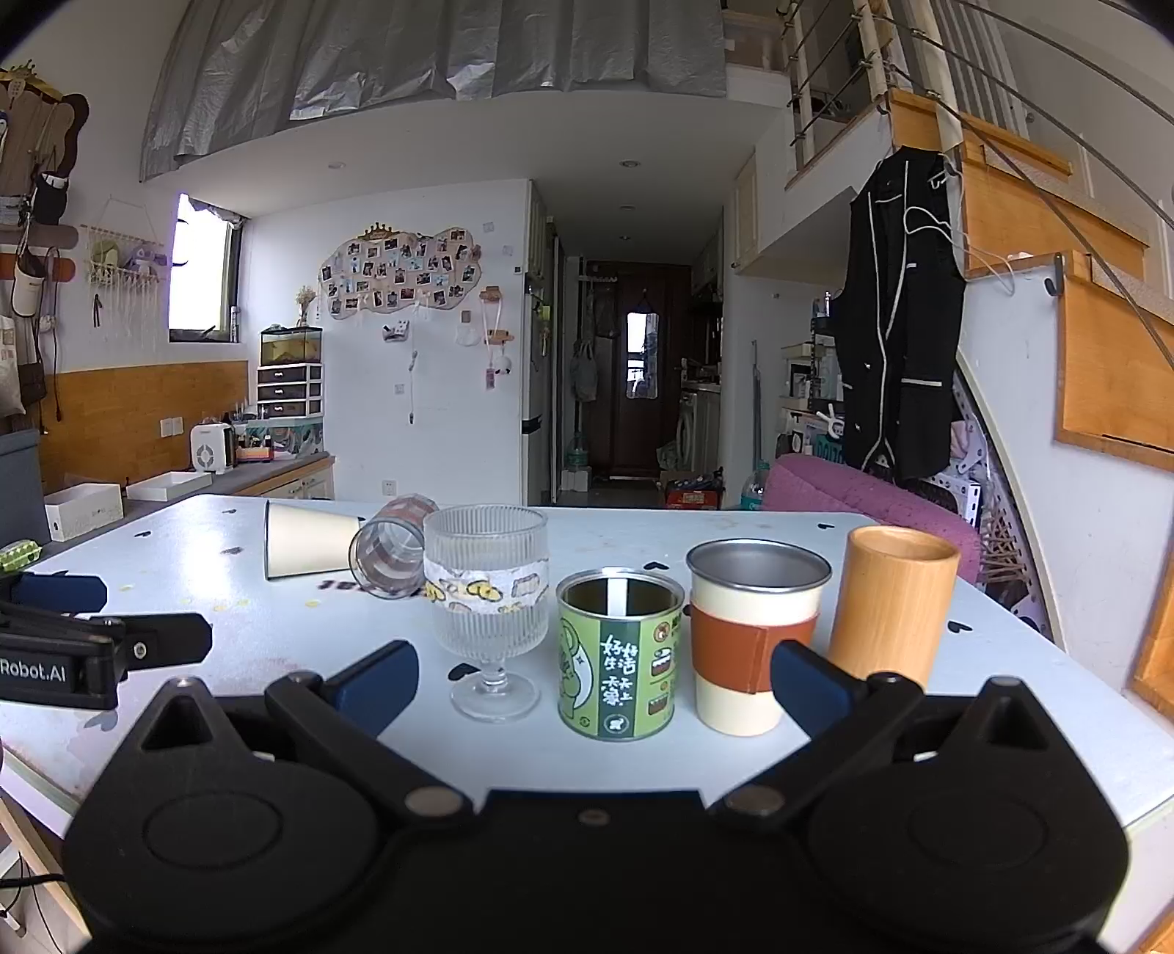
Suppose the green can located at (x=637, y=627) gets carried past the wooden tumbler located at (x=899, y=571) to its far side. Would it go right or left across the image?

right

If things can only be pushed leftward in the camera's view, which of the wooden tumbler located at (x=899, y=571) or the green can located at (x=637, y=627) should be pushed to widen the gap between them?

the green can

